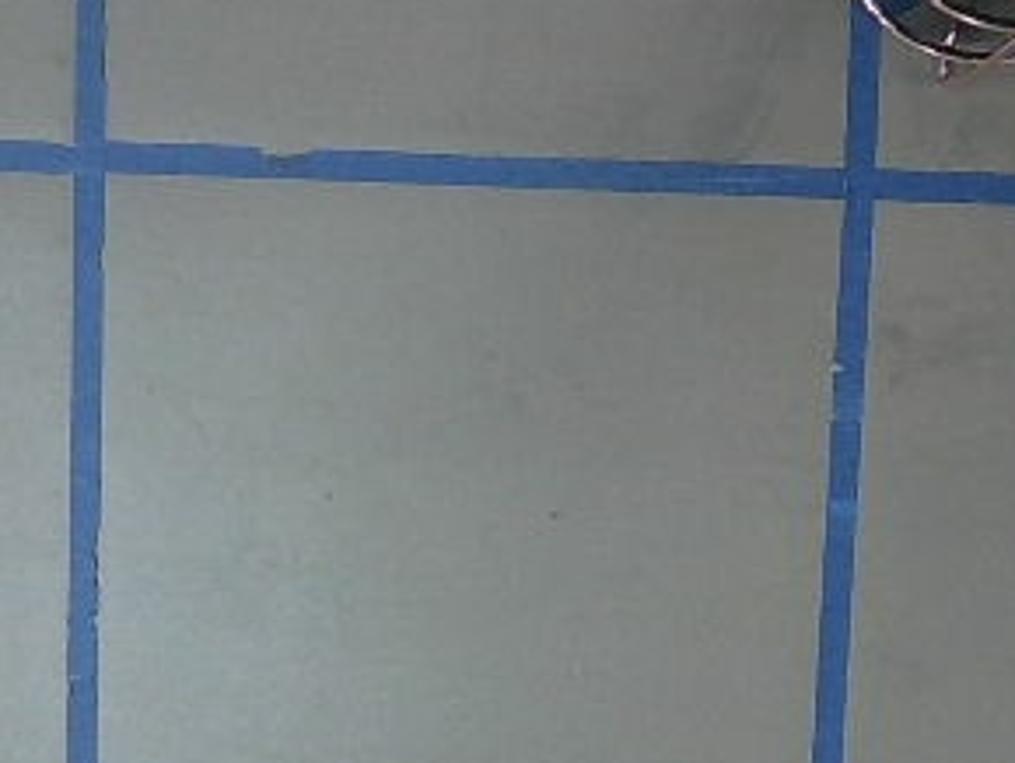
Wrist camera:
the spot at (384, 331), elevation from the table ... 0.0 cm
